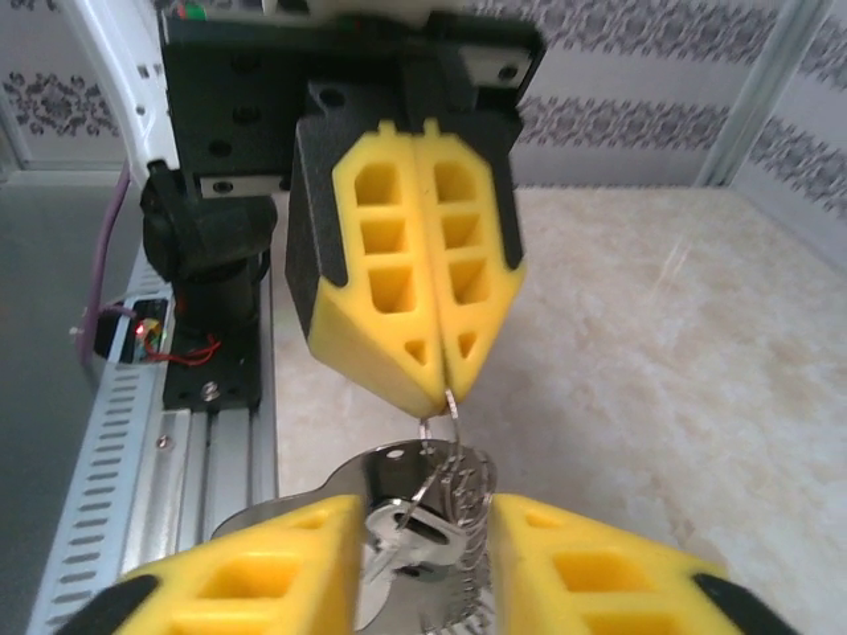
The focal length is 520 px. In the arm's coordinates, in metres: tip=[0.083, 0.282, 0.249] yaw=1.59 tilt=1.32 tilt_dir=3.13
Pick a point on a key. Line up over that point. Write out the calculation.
Key: pixel (391, 521)
Spot straight below the gripper: below the image
Error right in the image ≈ -0.006 m
Error up in the image ≈ 0.007 m
Image right, in the arm's axes = (cos(yaw), sin(yaw)) = (cos(1.59), sin(1.59)) = (-0.019, 1.000)
Image up, in the arm's axes = (-sin(yaw), cos(yaw)) = (-1.000, -0.019)
Move = error right * image right + error up * image up = -0.006 * (-0.019, 1.000) + 0.007 * (-1.000, -0.019) = (-0.007, -0.006) m
New position = tip + move = (0.083, 0.282) + (-0.007, -0.006) = (0.076, 0.276) m
Distance to move = sqrt((-0.007)^2 + (-0.006)^2) = 0.009 m
Lined up already (within 0.02 m)? 0.009 < 0.02, so yes
